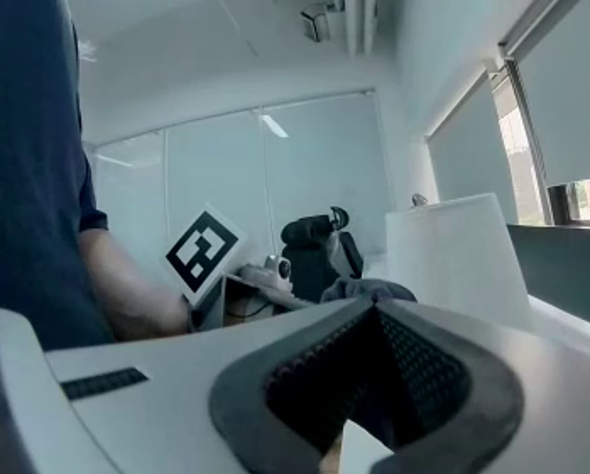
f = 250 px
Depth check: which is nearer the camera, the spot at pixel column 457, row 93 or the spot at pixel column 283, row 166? the spot at pixel column 457, row 93
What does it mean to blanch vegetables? Boil them briefly, then chill in ice water.
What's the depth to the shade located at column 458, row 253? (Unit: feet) 0.6 feet
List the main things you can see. Person's arm, black-and-white marker, office chair, windows, blinds, ceiling pipes, gripper
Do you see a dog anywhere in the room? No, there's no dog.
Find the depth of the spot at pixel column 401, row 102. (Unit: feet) 7.3 feet
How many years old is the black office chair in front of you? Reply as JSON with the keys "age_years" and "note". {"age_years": null, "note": "The chair's age can't be told from the photo."}
